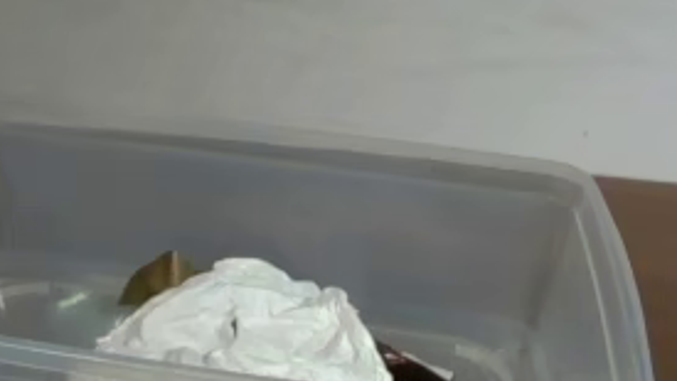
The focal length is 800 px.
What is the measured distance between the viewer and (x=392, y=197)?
15.20 inches

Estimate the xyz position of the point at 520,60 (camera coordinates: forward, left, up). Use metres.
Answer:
(0.591, -0.134, 0.095)

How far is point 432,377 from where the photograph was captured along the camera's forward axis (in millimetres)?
328

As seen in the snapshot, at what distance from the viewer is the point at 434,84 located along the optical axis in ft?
1.983

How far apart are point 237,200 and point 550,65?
0.295 meters

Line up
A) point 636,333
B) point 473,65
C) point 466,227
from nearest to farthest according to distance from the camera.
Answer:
point 636,333 → point 466,227 → point 473,65

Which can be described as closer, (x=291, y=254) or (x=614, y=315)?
(x=614, y=315)

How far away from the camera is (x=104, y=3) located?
1.966ft

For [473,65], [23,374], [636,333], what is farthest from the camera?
[473,65]

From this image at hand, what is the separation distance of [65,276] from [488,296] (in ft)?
0.740

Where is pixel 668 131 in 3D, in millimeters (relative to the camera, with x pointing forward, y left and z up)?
(603, -250, 44)

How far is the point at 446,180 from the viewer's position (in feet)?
1.234

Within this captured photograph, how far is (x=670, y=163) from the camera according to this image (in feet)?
2.015

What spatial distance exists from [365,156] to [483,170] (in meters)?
0.056

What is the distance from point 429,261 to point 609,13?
0.907 feet

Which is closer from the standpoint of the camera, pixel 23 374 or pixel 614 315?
pixel 23 374

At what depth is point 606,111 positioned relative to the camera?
1.974ft

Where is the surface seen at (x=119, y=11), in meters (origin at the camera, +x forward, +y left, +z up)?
(0.601, 0.161, 0.131)

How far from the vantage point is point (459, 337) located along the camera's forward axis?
40.6 centimetres

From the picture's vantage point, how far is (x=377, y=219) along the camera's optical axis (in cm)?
39.4

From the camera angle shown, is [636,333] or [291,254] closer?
[636,333]

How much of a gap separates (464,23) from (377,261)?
0.247 m

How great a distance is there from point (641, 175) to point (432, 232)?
30.0 centimetres
